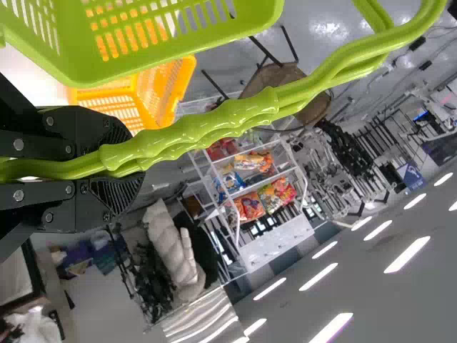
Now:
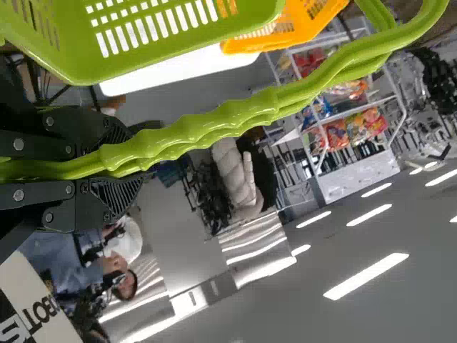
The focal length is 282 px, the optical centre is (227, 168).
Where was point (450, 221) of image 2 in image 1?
[384, 272]
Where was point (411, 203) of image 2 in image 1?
[353, 259]
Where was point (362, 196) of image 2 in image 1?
[312, 258]
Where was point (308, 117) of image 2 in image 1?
[222, 193]
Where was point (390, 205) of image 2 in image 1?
[336, 264]
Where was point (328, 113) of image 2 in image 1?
[242, 187]
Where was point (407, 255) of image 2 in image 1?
[351, 314]
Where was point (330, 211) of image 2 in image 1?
[284, 278]
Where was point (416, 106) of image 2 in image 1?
[329, 171]
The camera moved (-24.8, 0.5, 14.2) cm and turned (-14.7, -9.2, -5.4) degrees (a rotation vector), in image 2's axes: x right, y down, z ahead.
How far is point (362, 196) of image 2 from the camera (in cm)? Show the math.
In image 1: (312, 258)
Lens distortion: small
With the camera's turn undone = (312, 258) rotated by (14.7, 9.2, 5.4) degrees = (353, 195)
Shift in x = 353 - 362 = -9 px, too small to triangulate
Estimated depth ≈ 894.3 cm
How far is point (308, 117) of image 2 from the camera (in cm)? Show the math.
In image 1: (222, 193)
Lens distortion: small
With the camera's turn undone = (222, 193) rotated by (14.7, 9.2, 5.4) degrees = (269, 122)
Shift in x = 269 - 308 = -39 px
Pixels from centre = 269 - 227 = 42 px
Depth = (focal length * move right - pixels from centre * move ahead) / shift = (282 * (-24.8) - 42 * 14.2) / (-39) = (-6993.6 - 596.4) / (-39) = -7590 / (-39) = 194.6 cm
